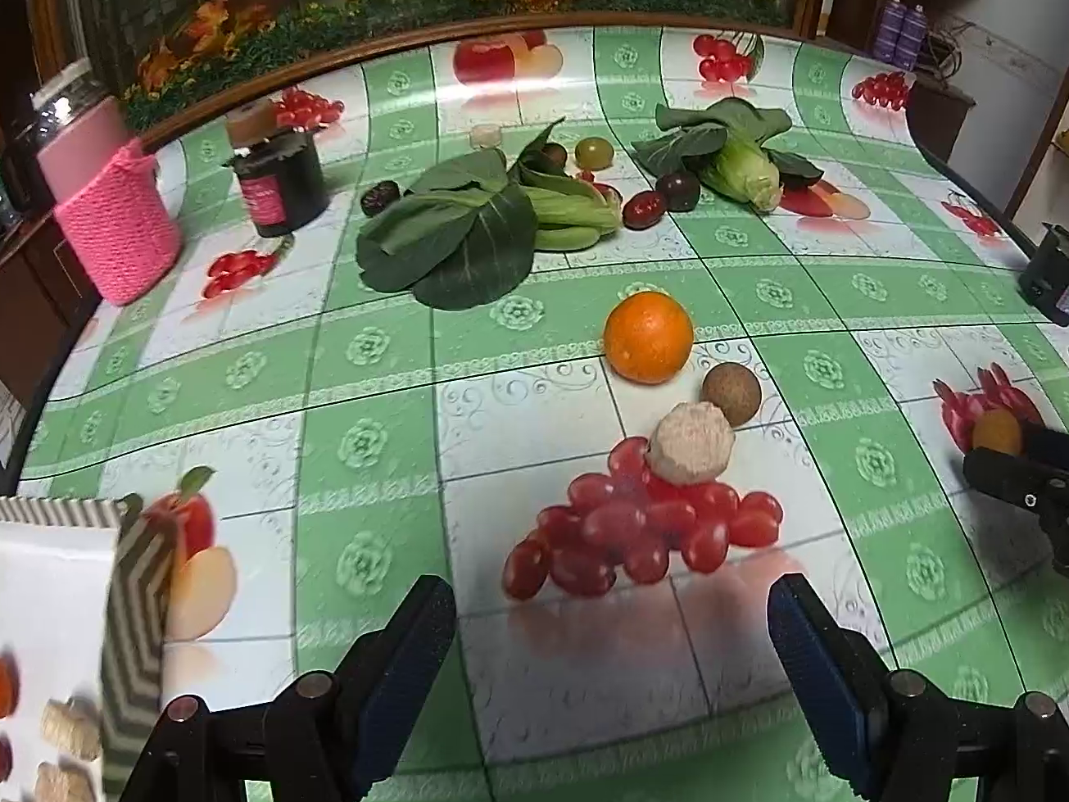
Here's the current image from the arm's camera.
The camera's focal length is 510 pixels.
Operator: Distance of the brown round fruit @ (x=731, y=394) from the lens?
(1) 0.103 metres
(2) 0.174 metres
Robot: 2
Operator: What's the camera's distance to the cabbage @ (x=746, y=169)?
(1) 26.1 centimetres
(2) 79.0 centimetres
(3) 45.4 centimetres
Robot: 1
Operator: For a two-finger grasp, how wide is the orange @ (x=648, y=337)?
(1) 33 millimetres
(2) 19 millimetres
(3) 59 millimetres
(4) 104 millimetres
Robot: 1
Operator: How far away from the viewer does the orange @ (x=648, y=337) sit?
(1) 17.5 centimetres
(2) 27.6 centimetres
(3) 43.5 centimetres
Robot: 1
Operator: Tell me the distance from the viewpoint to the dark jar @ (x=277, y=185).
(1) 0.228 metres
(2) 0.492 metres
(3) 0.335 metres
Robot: 1
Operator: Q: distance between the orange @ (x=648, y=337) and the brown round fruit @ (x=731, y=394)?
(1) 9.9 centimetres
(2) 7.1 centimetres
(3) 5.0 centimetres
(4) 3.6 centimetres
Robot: 4
